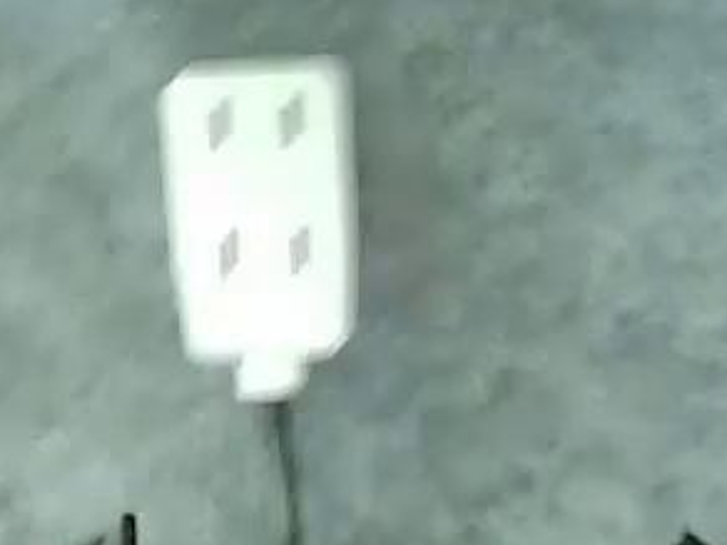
The outlet block at <257, 212> — depth? Tell me briefly.
The outlet block at <257, 212> sits about 0.184 metres away.
Point <576, 484> — depth? Tell me briefly.
Point <576, 484> sits about 0.214 metres away.
Point <484, 461> — depth? Tell me briefly.
Point <484, 461> sits about 0.210 metres away.
Point <491, 533> — depth? Tell me briefly.
Point <491, 533> sits about 0.215 metres away.
Point <83, 354> — depth? Tell me briefly.
Point <83, 354> sits about 0.199 metres away.
Point <327, 307> — depth? Tell me briefly.
Point <327, 307> sits about 0.191 metres away.
